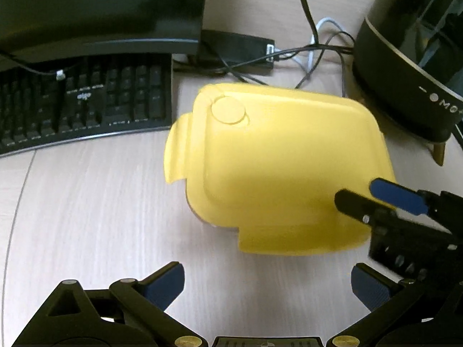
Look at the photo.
how wide the yellow lidded container is?
The physical width of the yellow lidded container comes out to 0.187 metres.
depth from camera for the black keyboard
From the look of it, the black keyboard is 0.247 metres from the camera.
